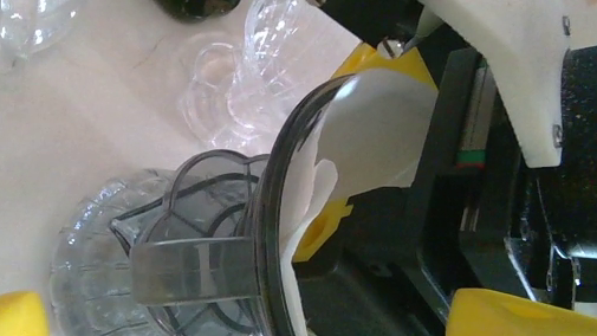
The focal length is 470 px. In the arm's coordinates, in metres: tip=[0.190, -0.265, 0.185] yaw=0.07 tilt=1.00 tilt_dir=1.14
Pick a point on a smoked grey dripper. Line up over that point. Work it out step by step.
Smoked grey dripper: pixel (216, 272)
Spot straight below the gripper: (199, 316)
Offset right in the picture: about 0.002 m
Offset up in the picture: about 0.010 m
Picture right, in the arm's axes = (cos(yaw), sin(yaw)) = (cos(0.07), sin(0.07)) = (0.998, 0.070)
Picture up, in the arm's axes = (-sin(yaw), cos(yaw)) = (-0.070, 0.998)
Move = offset right * picture right + offset up * picture up = 0.002 * (0.998, 0.070) + 0.010 * (-0.070, 0.998) = (0.001, 0.010) m
New position = tip + move = (0.190, -0.265) + (0.001, 0.010) = (0.191, -0.255) m
Distance to move = sqrt(0.001^2 + 0.010^2) = 0.010 m
Already lined up (within 0.02 m)? 0.010 < 0.02, so yes
